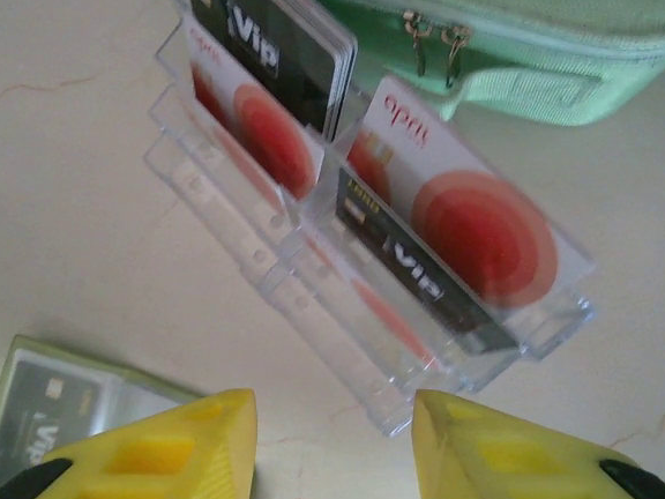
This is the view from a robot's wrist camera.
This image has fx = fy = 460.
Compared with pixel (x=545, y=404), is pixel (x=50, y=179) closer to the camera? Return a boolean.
False
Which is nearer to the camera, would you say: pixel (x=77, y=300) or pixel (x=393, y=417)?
Pixel (x=393, y=417).
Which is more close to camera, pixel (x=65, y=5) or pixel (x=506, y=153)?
Pixel (x=506, y=153).
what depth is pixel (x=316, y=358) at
Approximately 25.5 centimetres.
